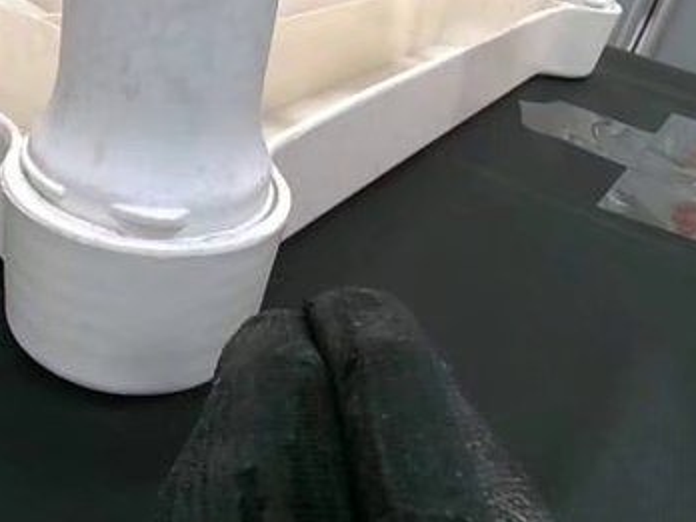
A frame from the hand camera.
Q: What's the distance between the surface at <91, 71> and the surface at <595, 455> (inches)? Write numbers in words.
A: five inches
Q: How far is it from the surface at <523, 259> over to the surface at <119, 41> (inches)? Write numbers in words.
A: seven inches
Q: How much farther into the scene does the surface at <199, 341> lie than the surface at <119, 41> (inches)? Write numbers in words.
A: one inch
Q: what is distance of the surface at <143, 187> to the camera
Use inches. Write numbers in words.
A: five inches
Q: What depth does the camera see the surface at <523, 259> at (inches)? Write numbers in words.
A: ten inches
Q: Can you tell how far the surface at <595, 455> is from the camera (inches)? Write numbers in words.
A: seven inches
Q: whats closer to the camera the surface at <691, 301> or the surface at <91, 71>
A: the surface at <91, 71>
